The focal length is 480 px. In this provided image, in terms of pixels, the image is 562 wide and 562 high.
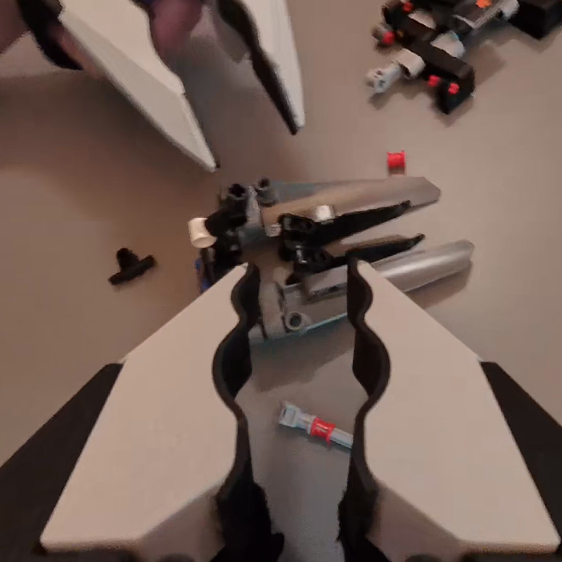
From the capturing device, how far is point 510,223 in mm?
195

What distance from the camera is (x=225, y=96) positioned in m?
0.27

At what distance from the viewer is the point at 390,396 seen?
0.08 m

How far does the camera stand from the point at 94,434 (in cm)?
7.8

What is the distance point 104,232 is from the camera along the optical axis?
25.8 cm

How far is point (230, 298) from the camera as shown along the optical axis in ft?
0.37

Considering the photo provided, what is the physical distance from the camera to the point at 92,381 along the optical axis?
0.09 m

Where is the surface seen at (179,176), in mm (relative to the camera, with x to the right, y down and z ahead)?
(-52, -54, 258)

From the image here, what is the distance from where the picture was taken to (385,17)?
9.68 inches

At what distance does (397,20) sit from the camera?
24.4 centimetres
